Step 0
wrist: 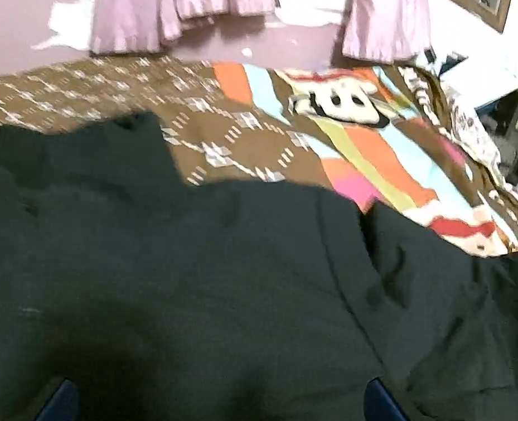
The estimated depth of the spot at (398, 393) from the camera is 0.087 m.
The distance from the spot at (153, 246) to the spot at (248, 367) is 0.117 m.
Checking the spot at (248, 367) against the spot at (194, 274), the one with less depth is the spot at (248, 367).
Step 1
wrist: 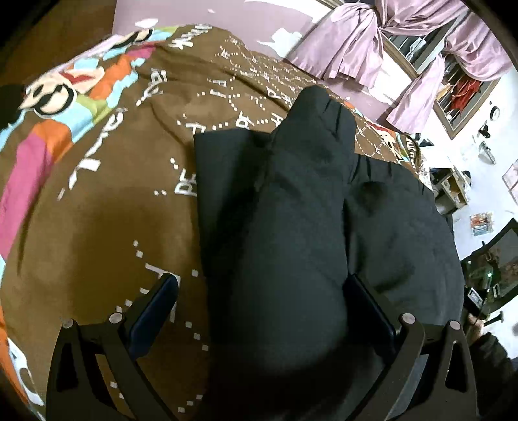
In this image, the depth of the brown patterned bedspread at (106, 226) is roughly 0.123 m.
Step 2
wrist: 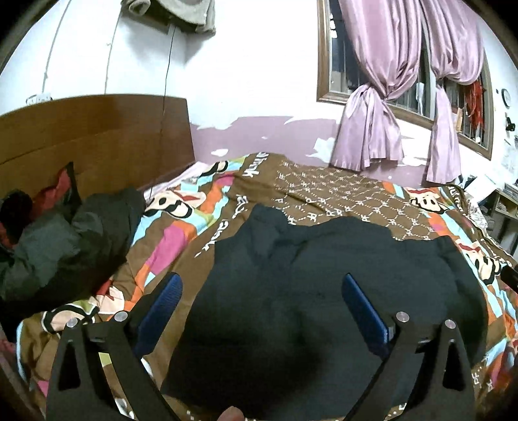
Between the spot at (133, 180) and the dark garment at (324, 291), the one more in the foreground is the dark garment at (324, 291).
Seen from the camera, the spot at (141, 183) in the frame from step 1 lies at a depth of 0.156 m.
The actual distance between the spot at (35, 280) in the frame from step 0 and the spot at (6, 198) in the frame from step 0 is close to 0.076 m.
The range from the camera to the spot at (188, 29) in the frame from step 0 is 0.864 m.
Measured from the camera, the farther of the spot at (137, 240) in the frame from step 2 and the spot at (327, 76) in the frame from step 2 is the spot at (327, 76) in the frame from step 2.
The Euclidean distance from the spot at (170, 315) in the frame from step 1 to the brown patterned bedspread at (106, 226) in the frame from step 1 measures 0.086 m.
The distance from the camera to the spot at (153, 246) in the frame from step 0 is 0.250 m.
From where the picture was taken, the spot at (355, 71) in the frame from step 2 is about 0.966 m away.
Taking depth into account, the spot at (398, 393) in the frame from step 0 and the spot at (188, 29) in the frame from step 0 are 0.994 m apart.
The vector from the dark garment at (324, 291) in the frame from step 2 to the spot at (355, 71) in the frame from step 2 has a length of 1.394 m.
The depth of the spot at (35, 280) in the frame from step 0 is 0.215 m.
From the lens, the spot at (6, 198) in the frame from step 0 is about 0.226 m away.
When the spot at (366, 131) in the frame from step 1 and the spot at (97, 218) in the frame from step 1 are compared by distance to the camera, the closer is the spot at (97, 218) in the frame from step 1.
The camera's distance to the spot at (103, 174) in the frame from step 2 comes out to 0.591 m.
